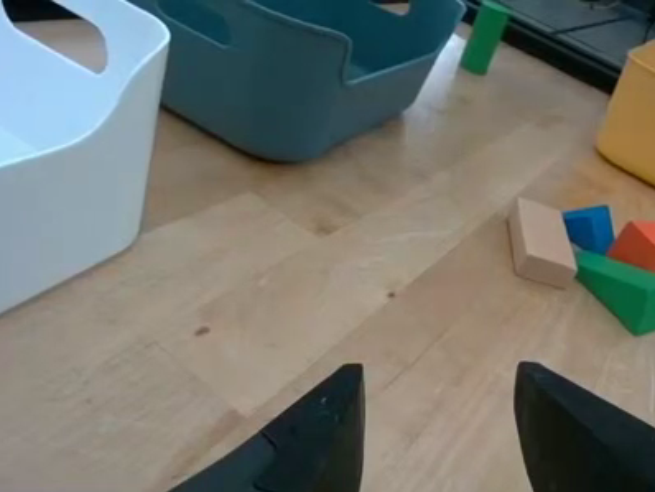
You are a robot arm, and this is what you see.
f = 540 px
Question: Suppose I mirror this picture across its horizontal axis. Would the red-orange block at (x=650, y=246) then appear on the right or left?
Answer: Right

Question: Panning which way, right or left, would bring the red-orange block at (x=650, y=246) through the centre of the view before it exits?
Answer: Right

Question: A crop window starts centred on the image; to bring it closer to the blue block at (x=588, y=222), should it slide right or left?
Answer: Right

